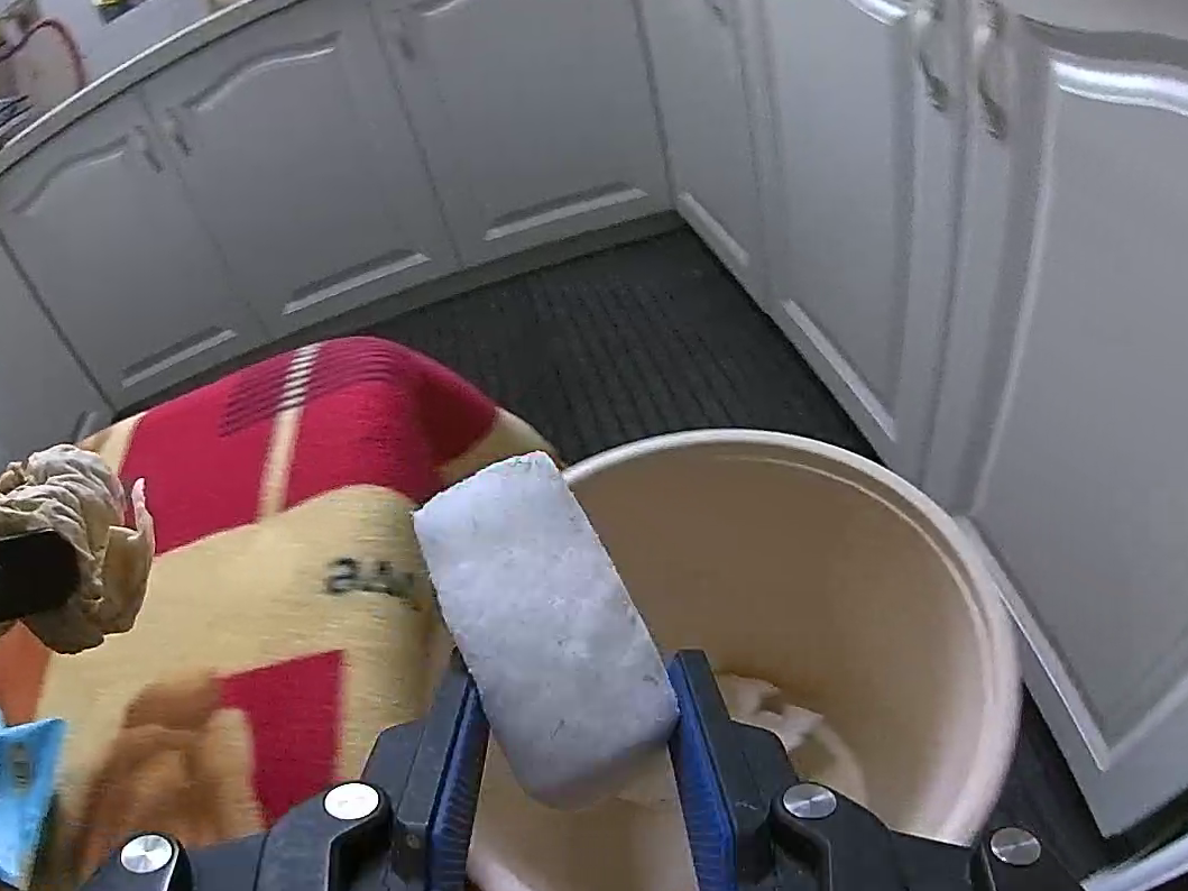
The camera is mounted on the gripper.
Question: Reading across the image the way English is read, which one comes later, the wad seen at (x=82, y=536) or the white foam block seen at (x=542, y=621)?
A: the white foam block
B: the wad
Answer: A

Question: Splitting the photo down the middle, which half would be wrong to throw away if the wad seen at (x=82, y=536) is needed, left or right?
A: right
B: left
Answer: B

